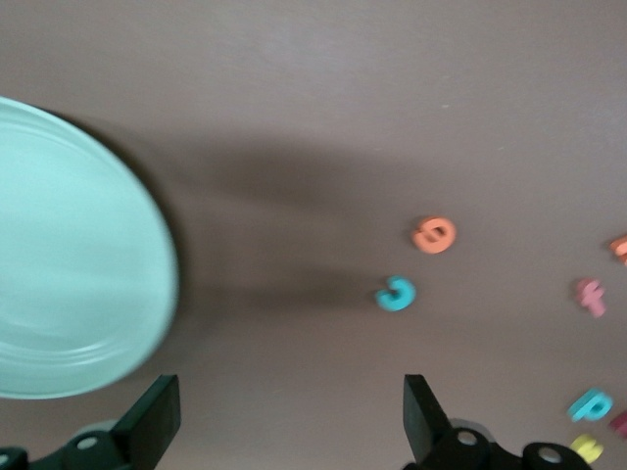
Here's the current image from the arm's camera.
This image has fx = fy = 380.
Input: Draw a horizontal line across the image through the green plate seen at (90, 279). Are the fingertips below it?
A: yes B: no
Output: A
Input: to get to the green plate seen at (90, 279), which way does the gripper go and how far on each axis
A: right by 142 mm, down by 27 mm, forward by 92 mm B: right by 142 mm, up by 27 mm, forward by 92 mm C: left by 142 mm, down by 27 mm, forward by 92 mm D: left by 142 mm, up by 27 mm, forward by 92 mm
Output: D
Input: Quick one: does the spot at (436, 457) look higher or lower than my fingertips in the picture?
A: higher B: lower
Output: B
